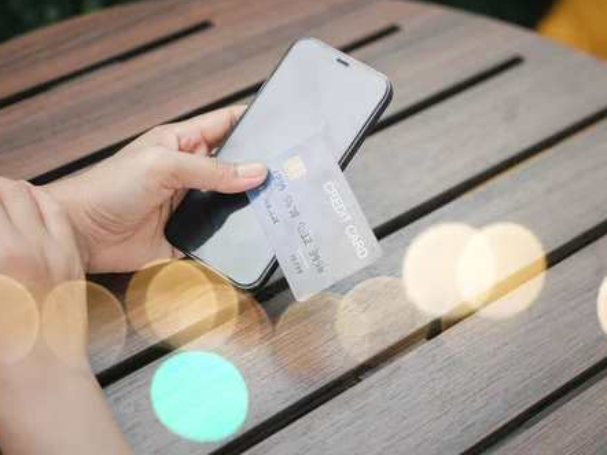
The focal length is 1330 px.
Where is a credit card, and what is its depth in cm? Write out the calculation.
Position in the image: (313, 219)
Opposite edges: (290, 149), (334, 282)
Apparent span = sqrt((334 - 290)^2 + (282 - 149)^2) = 140 px
True span: about 7.9 cm
Depth = focal length * true span / apparent span = 1330 * 7.9 / 140 = 75.0 cm
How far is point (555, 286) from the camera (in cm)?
78.3
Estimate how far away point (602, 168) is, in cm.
86.1
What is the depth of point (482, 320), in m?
0.764
